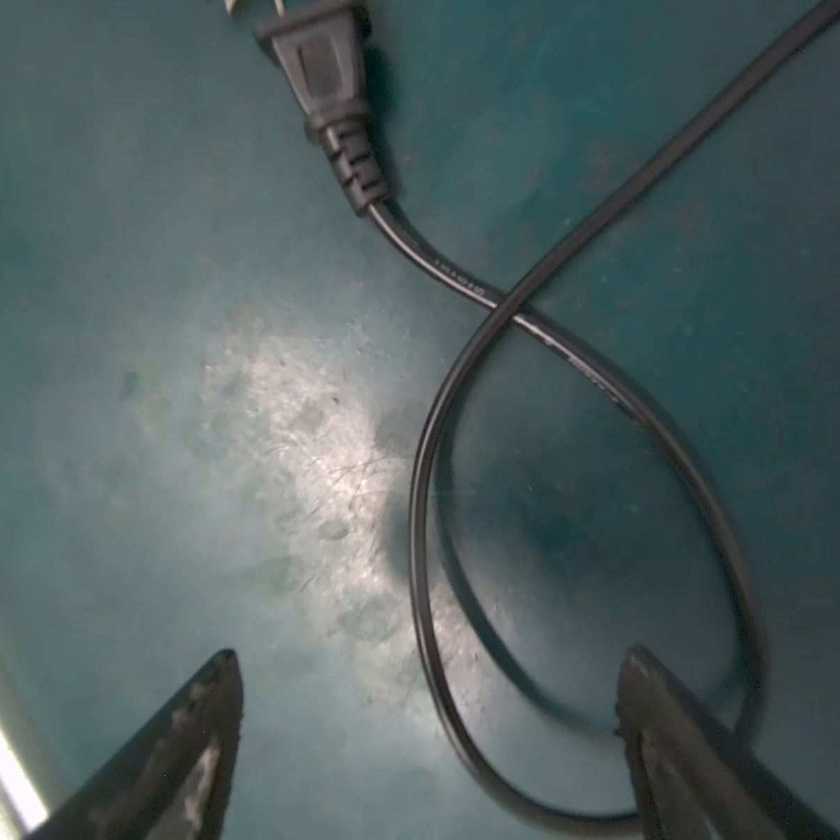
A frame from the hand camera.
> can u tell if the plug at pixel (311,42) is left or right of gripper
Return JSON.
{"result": "left"}
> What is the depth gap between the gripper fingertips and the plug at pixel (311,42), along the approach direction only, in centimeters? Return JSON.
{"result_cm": 8}
